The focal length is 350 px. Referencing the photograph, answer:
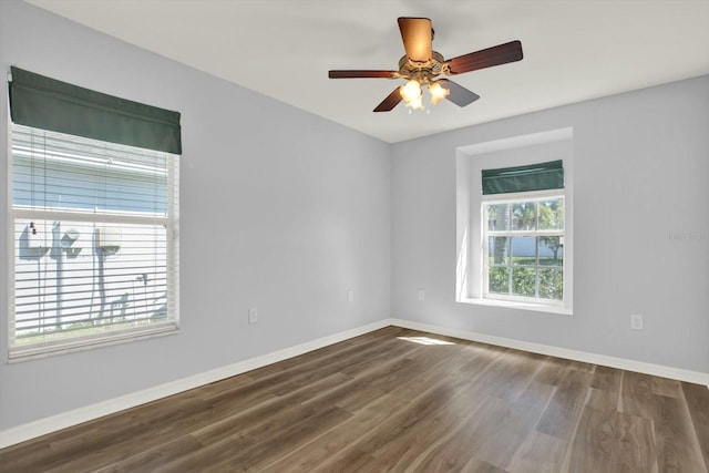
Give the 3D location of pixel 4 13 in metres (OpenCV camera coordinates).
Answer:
(-1.98, -1.26, 1.97)

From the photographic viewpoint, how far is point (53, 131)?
2133 millimetres

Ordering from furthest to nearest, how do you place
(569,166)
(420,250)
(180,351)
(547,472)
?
(420,250) → (569,166) → (180,351) → (547,472)

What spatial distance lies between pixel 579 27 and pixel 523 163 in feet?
6.83

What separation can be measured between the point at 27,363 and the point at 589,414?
355 cm

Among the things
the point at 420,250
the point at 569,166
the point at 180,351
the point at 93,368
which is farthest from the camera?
the point at 420,250

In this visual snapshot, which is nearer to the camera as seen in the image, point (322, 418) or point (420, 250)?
point (322, 418)

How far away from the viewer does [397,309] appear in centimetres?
482

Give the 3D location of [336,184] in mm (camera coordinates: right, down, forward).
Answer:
(-215, -613, 4090)

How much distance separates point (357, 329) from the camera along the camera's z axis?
170 inches

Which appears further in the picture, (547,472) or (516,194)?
(516,194)

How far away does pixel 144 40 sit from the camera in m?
2.42

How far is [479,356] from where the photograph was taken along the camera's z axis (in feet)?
11.6

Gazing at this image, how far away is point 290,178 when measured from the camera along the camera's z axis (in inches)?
140

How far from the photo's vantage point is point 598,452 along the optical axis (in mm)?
1943

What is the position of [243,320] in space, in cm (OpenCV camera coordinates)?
(-100, 75, 311)

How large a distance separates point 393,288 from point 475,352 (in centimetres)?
150

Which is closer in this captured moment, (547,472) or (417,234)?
(547,472)

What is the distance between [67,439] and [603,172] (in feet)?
15.1

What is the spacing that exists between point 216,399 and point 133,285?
1.03 m

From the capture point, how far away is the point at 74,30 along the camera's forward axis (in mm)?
2213

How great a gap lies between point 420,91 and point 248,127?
5.50 ft

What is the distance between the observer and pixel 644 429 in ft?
7.14
